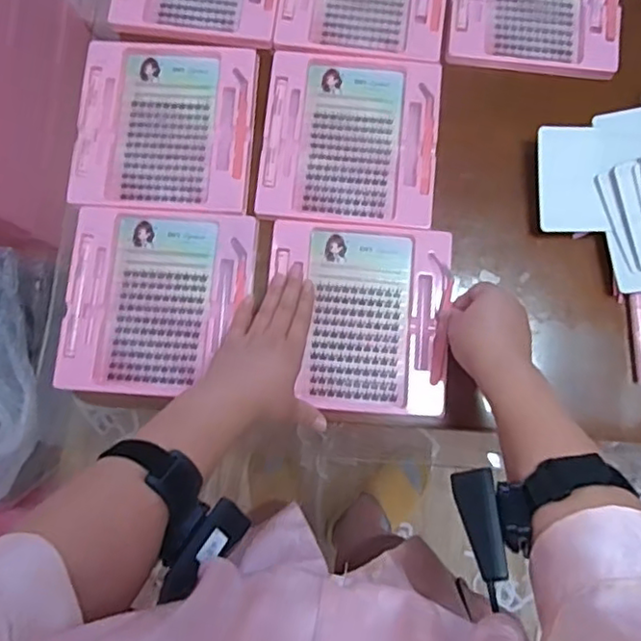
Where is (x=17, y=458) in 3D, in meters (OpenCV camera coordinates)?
(-0.513, 0.229, 1.111)

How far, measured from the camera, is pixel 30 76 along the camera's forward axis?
1274 mm

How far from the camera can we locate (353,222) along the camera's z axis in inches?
26.43

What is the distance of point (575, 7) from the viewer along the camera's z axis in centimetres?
68.5

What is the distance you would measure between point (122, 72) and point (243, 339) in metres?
0.346

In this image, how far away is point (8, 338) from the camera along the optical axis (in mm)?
1130

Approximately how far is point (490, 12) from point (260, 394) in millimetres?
509

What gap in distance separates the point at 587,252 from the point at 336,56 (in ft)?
1.170

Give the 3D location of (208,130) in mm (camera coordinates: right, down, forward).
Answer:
(-127, -218, 696)

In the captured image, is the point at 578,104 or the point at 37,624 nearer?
the point at 37,624

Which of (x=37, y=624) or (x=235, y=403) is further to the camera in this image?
(x=235, y=403)

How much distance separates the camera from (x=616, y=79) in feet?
2.194

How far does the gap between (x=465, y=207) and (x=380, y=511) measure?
2.798 ft

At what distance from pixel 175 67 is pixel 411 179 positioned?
0.303m

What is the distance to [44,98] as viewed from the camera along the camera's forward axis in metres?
1.328

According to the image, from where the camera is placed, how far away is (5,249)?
46.36 inches

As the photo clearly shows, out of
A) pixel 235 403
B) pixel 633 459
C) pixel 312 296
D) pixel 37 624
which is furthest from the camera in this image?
pixel 633 459

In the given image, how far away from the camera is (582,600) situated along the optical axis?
1.192 feet

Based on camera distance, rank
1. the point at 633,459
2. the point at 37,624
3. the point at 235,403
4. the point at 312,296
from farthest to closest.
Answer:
the point at 633,459 > the point at 312,296 > the point at 235,403 > the point at 37,624

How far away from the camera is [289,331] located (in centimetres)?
62.7

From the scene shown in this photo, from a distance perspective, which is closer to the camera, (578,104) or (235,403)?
(235,403)

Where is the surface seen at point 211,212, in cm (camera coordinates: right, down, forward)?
(-11.8, -11.9, 67.4)

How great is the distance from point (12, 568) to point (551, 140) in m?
0.585
